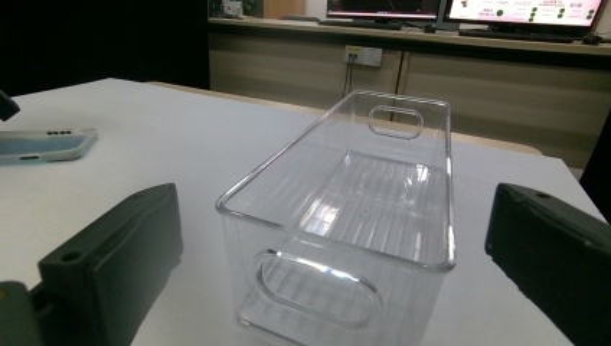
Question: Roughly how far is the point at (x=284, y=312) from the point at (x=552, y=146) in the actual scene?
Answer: Estimated: 164.2 cm.

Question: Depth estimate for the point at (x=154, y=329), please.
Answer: The camera is 16.6 cm from the point at (x=154, y=329).

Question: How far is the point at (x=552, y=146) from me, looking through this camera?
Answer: Estimated at 136.3 cm.

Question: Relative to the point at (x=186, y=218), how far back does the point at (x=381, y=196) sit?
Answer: 3.9 cm more distance.

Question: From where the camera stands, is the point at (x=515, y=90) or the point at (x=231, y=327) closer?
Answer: The nearer one is the point at (x=231, y=327).

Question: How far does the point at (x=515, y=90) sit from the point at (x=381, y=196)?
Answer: Roughly 137.2 cm.

